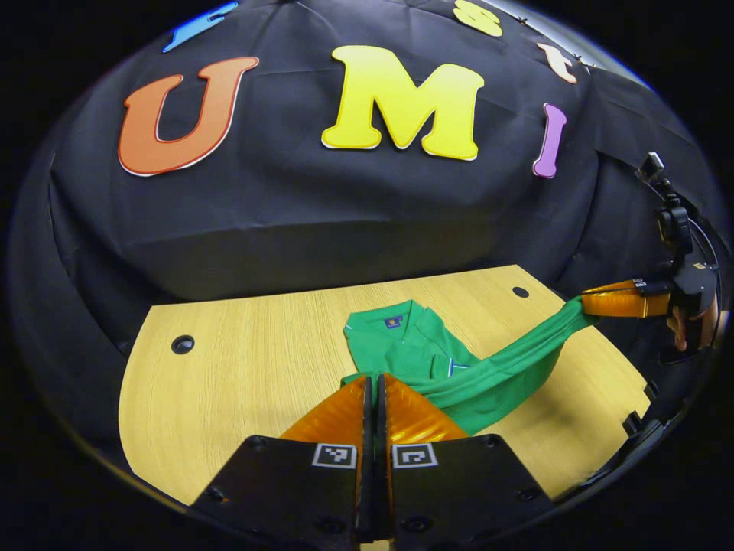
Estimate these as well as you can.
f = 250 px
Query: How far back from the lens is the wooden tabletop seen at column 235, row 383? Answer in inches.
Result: 12.3 in
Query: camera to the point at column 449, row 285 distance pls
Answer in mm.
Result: 592 mm
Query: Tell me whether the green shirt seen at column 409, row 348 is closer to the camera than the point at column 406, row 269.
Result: yes
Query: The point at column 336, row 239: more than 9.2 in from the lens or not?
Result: yes
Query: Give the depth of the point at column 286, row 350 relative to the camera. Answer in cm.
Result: 39.2 cm
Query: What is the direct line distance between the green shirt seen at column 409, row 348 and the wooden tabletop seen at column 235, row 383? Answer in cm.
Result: 30.3 cm
